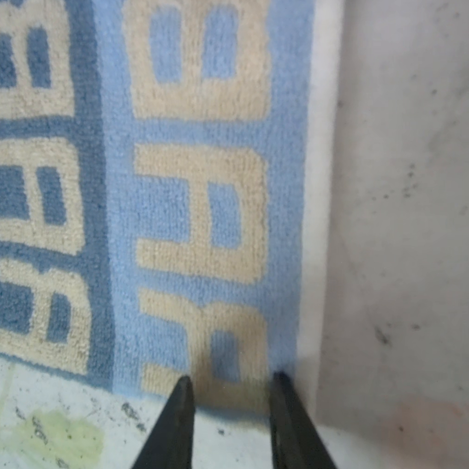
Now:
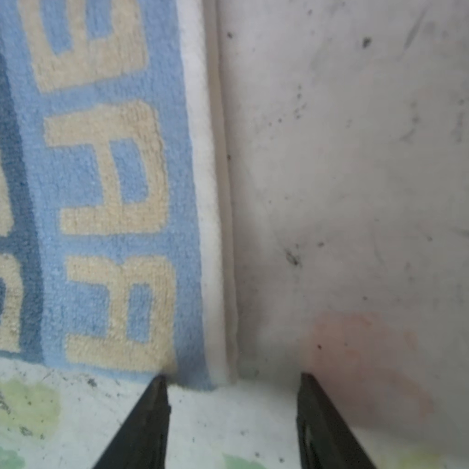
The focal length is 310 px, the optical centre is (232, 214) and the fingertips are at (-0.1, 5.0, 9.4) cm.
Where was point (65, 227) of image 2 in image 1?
[142, 259]
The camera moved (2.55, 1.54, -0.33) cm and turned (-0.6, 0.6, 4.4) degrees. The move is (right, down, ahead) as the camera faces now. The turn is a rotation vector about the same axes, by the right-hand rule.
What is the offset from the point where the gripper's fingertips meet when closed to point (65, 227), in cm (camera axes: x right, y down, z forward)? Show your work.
In image 1: (142, 259)
Lens distortion: small
With the camera's turn undone = (142, 259) rotated by (0.6, -0.6, -4.4) degrees = (142, 263)
Parallax in x = 142 − 65 = 77 px
Pixels from centre = 142 − 232 = -90 px
Depth = (focal length × move right − pixels from centre × move ahead) / parallax = (310 × 2.55 − (-90) × (-0.33)) / 77 = (790.5 − 29.7) / 77 = 760.8 / 77 = 9.9 cm
Right of the camera = (x − centre x) × depth / focal length = (65 − 232) × 9.9 / 310 = -5.3 cm
Down from the camera = (y − centre y) × depth / focal length = (227 − 214) × 9.9 / 310 = 0.4 cm
From the fingertips = (right, down, depth) − fingertips = (-5.3, 0.4, 9.9) − (-0.1, 5.0, 9.4) = (-5.2, -4.6, 0.5) cm
Between the fingers? no
